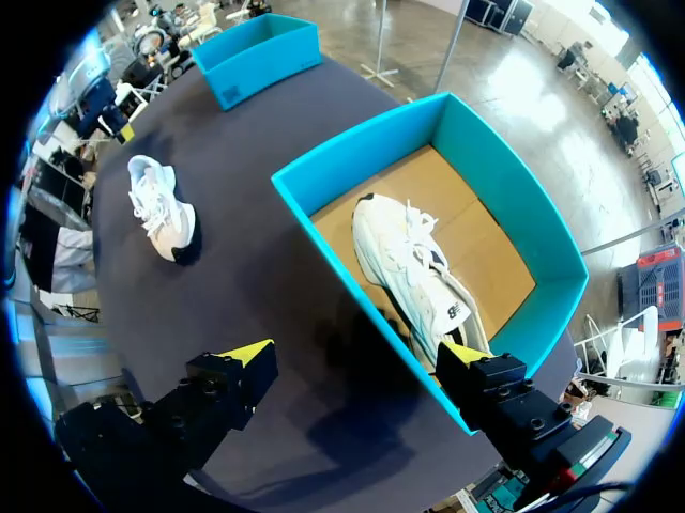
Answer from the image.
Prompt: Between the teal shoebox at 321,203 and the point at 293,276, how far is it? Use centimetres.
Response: 12.3 centimeters

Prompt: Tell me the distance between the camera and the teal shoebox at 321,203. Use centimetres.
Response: 34.5 centimeters

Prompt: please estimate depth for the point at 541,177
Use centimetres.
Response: 133.9 centimeters

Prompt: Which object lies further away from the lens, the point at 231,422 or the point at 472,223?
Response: the point at 472,223

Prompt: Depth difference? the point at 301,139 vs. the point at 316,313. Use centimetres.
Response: 5.5 centimeters

